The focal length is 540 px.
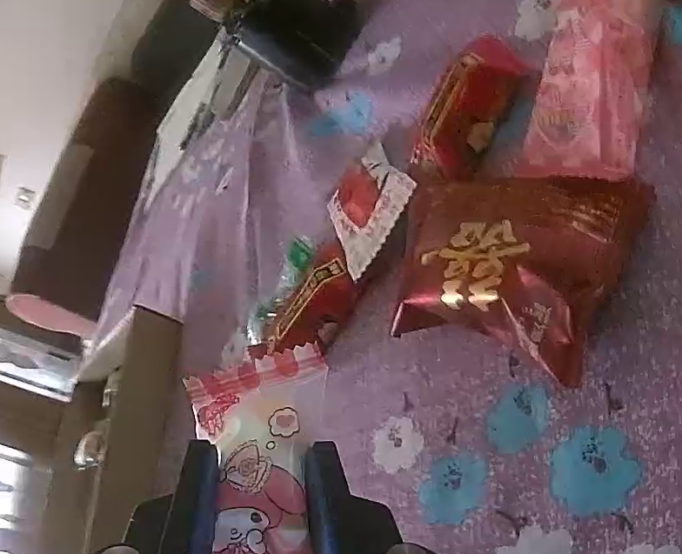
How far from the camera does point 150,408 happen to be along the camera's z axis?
12.50 inches

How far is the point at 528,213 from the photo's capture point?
0.411 ft

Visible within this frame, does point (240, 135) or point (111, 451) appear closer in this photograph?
point (111, 451)

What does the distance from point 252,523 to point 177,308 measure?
0.301 metres

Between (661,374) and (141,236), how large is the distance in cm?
60.7

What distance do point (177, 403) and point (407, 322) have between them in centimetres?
21.3

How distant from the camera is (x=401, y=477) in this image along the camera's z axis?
145mm

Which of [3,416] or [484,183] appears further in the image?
[3,416]

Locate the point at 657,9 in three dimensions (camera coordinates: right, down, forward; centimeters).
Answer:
(8.6, -7.1, 11.1)

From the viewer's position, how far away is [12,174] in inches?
90.95

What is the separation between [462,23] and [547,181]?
0.106 m

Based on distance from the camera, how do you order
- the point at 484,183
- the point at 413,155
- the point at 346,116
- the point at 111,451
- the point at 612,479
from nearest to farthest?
1. the point at 612,479
2. the point at 484,183
3. the point at 413,155
4. the point at 346,116
5. the point at 111,451

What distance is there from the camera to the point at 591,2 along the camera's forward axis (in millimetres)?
120

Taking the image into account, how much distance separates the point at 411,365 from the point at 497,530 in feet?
0.198

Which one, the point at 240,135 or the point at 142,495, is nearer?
the point at 142,495

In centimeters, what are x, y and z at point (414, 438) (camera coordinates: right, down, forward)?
(2.2, 4.5, 14.7)

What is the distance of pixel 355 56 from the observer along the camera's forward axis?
0.273 metres

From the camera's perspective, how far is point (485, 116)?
6.33 inches

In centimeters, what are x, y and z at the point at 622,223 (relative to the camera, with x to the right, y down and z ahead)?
(6.4, -1.3, 11.0)

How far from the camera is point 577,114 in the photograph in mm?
124

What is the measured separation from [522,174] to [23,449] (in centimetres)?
345.3

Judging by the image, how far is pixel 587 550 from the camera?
92 mm

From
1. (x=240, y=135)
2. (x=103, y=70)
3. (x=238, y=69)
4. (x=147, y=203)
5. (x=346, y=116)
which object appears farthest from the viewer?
(x=103, y=70)
